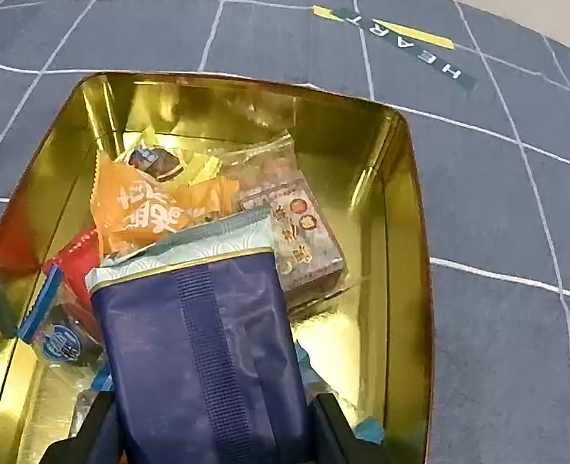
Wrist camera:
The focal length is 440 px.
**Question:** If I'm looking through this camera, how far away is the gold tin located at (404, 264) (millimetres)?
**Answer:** 192 mm

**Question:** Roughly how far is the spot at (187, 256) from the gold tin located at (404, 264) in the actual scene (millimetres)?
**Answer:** 113 mm

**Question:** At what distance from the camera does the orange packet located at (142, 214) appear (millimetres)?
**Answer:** 171 mm

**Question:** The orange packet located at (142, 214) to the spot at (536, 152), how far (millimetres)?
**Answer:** 298 mm

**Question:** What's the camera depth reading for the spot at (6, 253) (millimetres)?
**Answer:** 159 mm

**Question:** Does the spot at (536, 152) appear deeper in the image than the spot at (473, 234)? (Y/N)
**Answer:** Y

